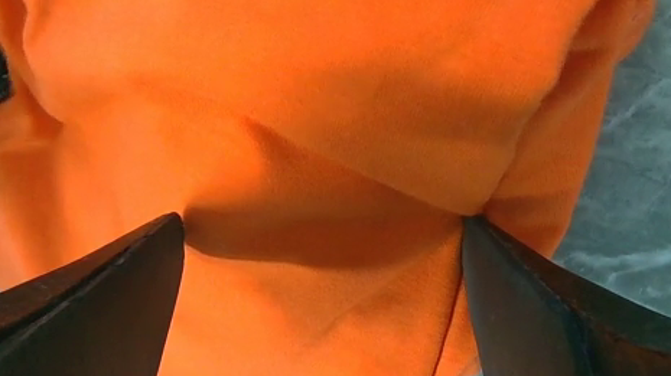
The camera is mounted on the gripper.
The orange cloth at (323, 45) sits 5.3 centimetres from the gripper's fingertips.
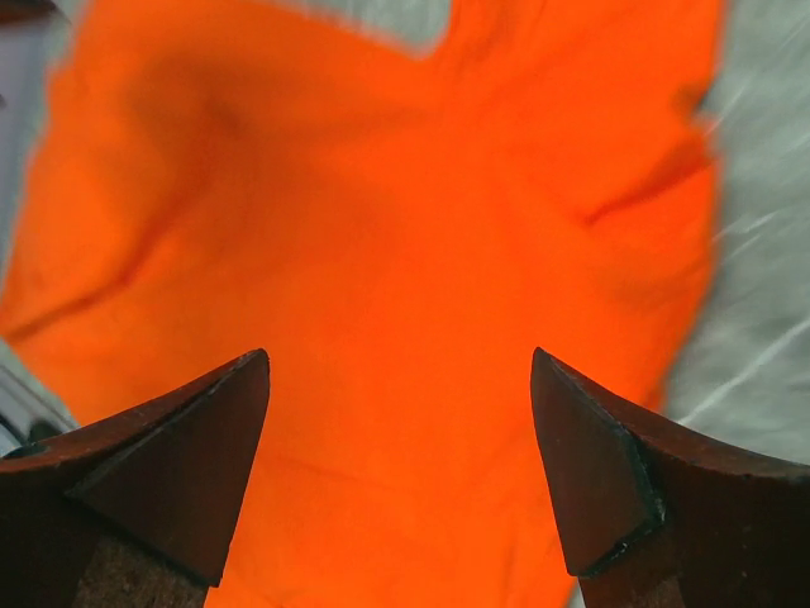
The orange cloth at (257, 176) sits 29.9 centimetres from the gripper's fingertips.
